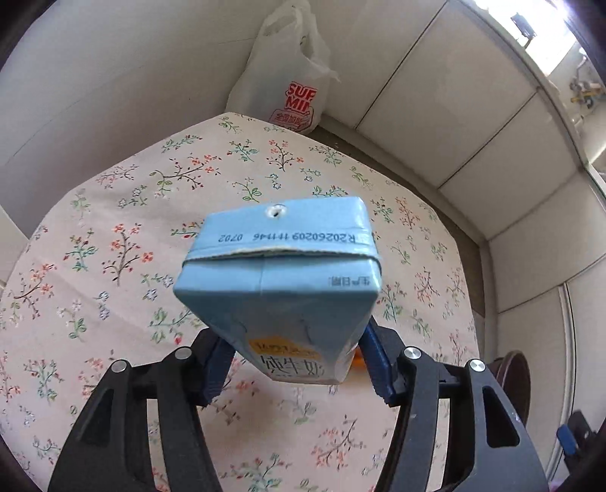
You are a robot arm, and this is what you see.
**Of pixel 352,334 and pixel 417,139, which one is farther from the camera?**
pixel 417,139

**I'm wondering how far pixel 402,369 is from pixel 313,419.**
14.0 cm

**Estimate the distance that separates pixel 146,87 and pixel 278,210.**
46.3 cm

